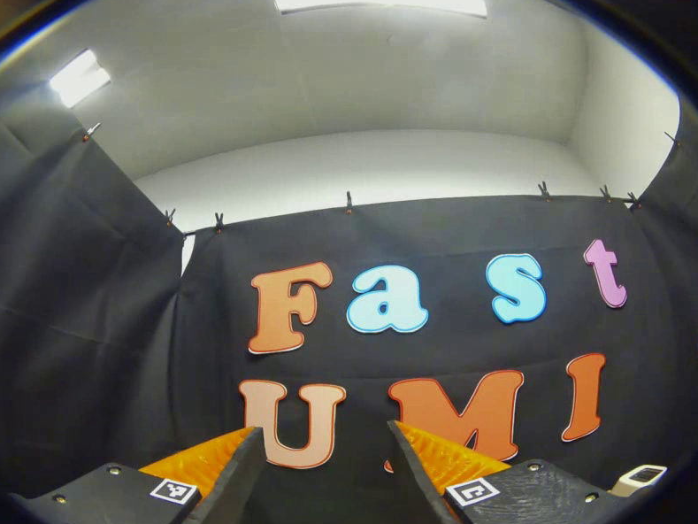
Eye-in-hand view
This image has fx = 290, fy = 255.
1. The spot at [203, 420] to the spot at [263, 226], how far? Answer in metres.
That's roughly 0.852 metres.
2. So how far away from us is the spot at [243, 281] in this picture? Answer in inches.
Approximately 37.1 inches.
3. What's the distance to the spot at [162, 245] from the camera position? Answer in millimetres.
About 978 millimetres from the camera.
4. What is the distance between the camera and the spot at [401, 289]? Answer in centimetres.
The depth is 83.7 centimetres.
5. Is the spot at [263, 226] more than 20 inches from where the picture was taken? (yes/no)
Yes
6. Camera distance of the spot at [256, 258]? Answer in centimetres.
The camera is 99.7 centimetres from the spot at [256, 258].
